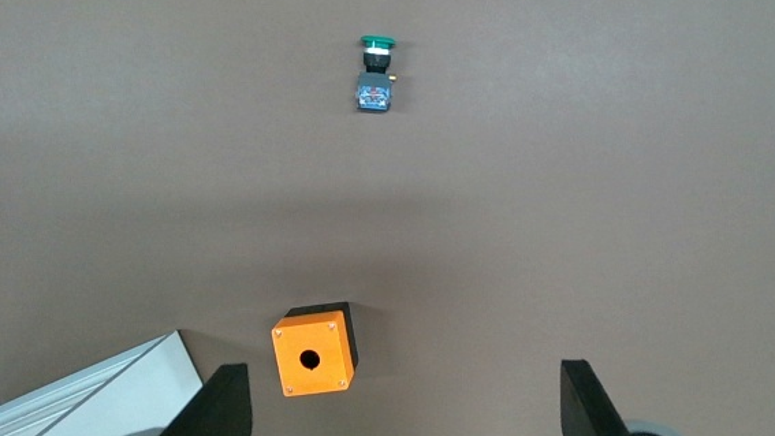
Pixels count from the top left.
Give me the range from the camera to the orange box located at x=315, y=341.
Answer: 0.564 meters
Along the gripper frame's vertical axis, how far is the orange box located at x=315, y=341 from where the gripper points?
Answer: down by 0.159 meters
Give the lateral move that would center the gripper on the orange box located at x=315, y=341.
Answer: left by 0.120 meters
